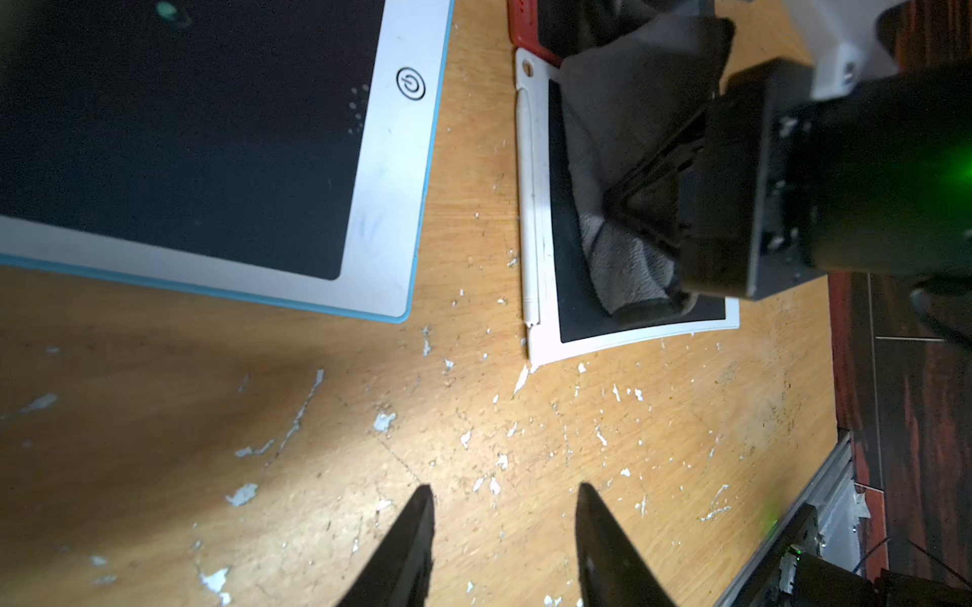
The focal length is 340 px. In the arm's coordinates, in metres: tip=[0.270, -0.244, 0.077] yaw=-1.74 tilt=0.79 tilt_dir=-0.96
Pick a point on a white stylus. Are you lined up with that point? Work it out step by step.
White stylus: pixel (527, 211)
Spot straight below the gripper: (408, 437)
Error right in the image ≈ 0.062 m
Error up in the image ≈ 0.104 m
Image right, in the arm's axes = (cos(yaw), sin(yaw)) = (cos(-1.74), sin(-1.74)) = (-0.168, -0.986)
Image up, in the arm's axes = (-sin(yaw), cos(yaw)) = (0.986, -0.168)
Move = error right × image right + error up × image up = 0.062 × (-0.168, -0.986) + 0.104 × (0.986, -0.168) = (0.092, -0.079) m
Target = tip + move = (0.270, -0.244) + (0.092, -0.079) = (0.362, -0.323) m
Distance to move = √(0.092² + (-0.079)²) = 0.121 m
Lined up (within 0.02 m)? 0.121 ≥ 0.02, so no
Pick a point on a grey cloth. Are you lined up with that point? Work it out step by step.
Grey cloth: pixel (626, 132)
Spot straight below the gripper: (408, 437)
Error right in the image ≈ 0.096 m
Error up in the image ≈ 0.138 m
Image right, in the arm's axes = (cos(yaw), sin(yaw)) = (cos(-1.74), sin(-1.74)) = (-0.168, -0.986)
Image up, in the arm's axes = (-sin(yaw), cos(yaw)) = (0.986, -0.168)
Move = error right × image right + error up × image up = 0.096 × (-0.168, -0.986) + 0.138 × (0.986, -0.168) = (0.120, -0.118) m
Target = tip + move = (0.270, -0.244) + (0.120, -0.118) = (0.390, -0.362) m
Distance to move = √(0.120² + (-0.118)²) = 0.168 m
Lined up (within 0.02 m)? 0.168 ≥ 0.02, so no
